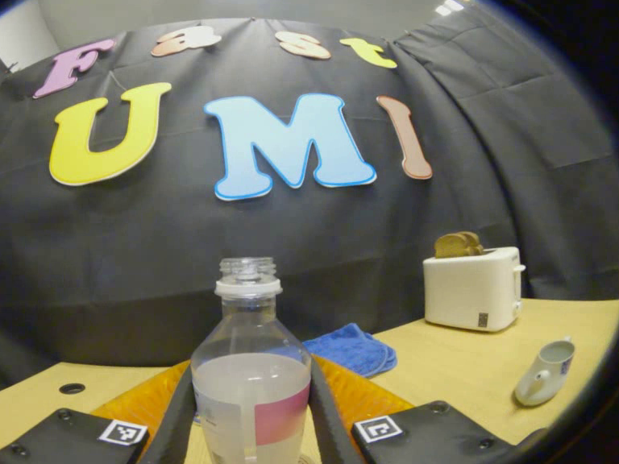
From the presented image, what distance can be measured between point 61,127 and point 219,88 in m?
0.45

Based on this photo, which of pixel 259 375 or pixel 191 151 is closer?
pixel 259 375

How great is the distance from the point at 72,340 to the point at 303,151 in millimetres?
722

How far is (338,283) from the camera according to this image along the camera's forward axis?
529 mm

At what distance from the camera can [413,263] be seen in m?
0.61

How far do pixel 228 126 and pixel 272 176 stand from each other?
0.17 meters

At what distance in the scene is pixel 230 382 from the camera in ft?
0.28

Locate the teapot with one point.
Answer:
(545, 370)

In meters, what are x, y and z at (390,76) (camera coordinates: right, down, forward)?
(0.340, -0.634, 0.751)

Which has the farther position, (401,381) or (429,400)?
(401,381)

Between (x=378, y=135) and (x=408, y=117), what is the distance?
201 millimetres

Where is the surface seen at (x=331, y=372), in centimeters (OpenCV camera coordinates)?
(1.5, 7.8, 11.0)

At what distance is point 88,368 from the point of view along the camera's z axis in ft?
1.10

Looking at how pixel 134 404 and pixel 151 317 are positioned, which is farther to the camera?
pixel 151 317

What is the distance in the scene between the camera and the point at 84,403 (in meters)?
0.20

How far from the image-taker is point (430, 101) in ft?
2.61

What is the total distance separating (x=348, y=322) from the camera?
53.3 centimetres

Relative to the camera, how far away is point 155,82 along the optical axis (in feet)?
1.60
